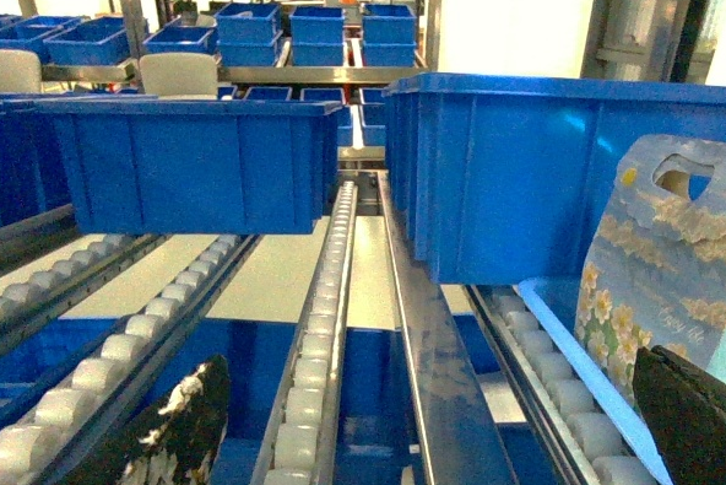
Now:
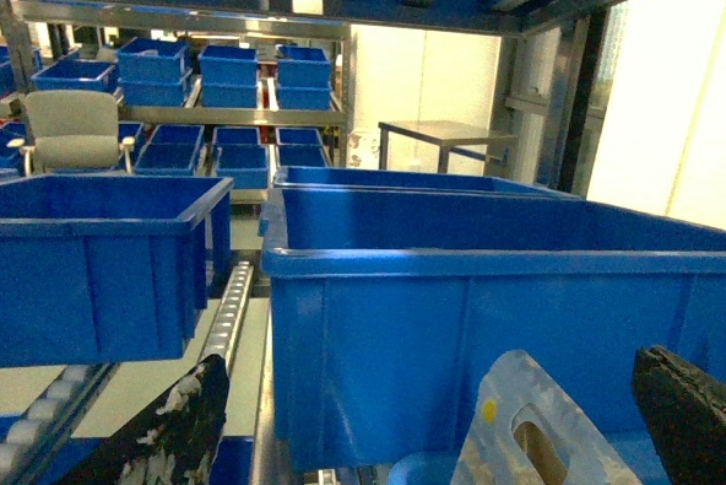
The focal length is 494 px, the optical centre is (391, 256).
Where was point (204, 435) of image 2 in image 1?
on the gripper
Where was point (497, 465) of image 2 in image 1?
[639, 210]
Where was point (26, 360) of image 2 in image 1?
[188, 228]
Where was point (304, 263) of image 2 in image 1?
[456, 79]
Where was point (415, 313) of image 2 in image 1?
[547, 137]
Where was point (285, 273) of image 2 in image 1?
[439, 87]
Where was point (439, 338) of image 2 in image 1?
[568, 163]
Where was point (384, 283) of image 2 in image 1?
[522, 105]
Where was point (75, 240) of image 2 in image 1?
[230, 119]
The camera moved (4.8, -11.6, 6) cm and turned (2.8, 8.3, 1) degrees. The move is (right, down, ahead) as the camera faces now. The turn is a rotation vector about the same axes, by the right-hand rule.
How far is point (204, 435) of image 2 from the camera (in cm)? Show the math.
In image 1: it moves with the camera, so can't triangulate
Depth by eye: about 8.7 cm
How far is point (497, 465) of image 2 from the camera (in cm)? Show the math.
In image 1: (639, 210)
Lens distortion: small
With the camera's turn undone = (639, 210) rotated by (-2.8, -8.3, -1) degrees = (554, 233)
Shift in y = 233 - 465 = -232 px
Pixels from centre = 233 - 256 = -23 px
Depth = (focal length * move down - pixels from centre * move ahead) / shift = (494 * (-11.6) - (-23) * 6) / (-232) = (-5730.4 - (-138)) / (-232) = -5592.4 / (-232) = 24.1 cm
